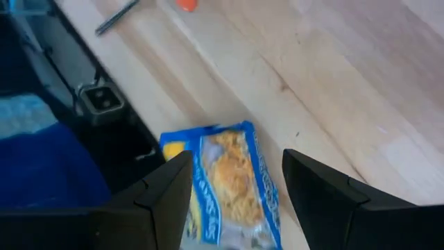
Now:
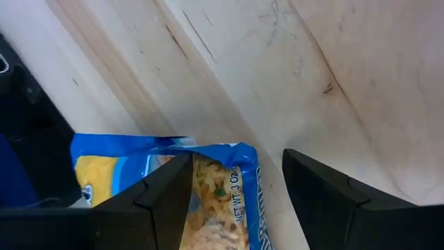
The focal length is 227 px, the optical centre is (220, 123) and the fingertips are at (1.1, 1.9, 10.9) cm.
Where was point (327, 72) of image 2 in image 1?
[280, 80]
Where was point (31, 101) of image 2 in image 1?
[132, 124]
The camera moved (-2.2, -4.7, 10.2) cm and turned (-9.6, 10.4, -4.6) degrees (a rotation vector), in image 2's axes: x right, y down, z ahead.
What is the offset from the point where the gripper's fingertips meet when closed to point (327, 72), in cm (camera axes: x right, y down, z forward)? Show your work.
Match in image 1: (280, 80)
Lens distortion: small
Without the rotation = (280, 80) rotated by (9.6, -10.4, 4.6) degrees = (244, 44)
Shift in x = 244 - 327 = -83 px
Pixels from centre = 244 - 220 = 24 px
Depth = (focal length · move right - pixels from centre · move ahead) / shift = (227 · (-2.2) - 24 · 10.2) / (-83) = (-499.4 - 244.8) / (-83) = -744.2 / (-83) = 9.0 cm
Right of the camera = (x - centre x) · depth / focal length = (327 - 220) · 9.0 / 227 = 4.2 cm
Down from the camera = (y - centre y) · depth / focal length = (72 - 123) · 9.0 / 227 = -2.0 cm
From the fingertips = (right, down, depth) - fingertips = (4.2, -2.0, 9.0) - (1.1, 1.9, 10.9) = (3.1, -3.9, -1.9) cm
If I closed now, would that point be between the fingertips? no
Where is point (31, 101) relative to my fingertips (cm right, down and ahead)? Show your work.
Match in image 1: (132, 124)
Lens distortion: small
Without the rotation = (132, 124) rotated by (9.6, -10.4, 4.6) degrees = (80, 74)
Shift in x = 80 - 31 = 49 px
Pixels from centre = 80 - 220 = -140 px
Depth = (focal length · move right - pixels from centre · move ahead) / shift = (227 · (-2.2) - (-140) · 10.2) / 49 = (-499.4 - (-1428)) / 49 = 928.6 / 49 = 19.0 cm
Right of the camera ≈ -16.1 cm
Down from the camera ≈ -1.9 cm
From the fingertips = (right, down, depth) - fingertips = (-16.1, -1.9, 19.0) - (1.1, 1.9, 10.9) = (-17.2, -3.8, 8.1) cm
If I closed now, would that point be between the fingertips? no
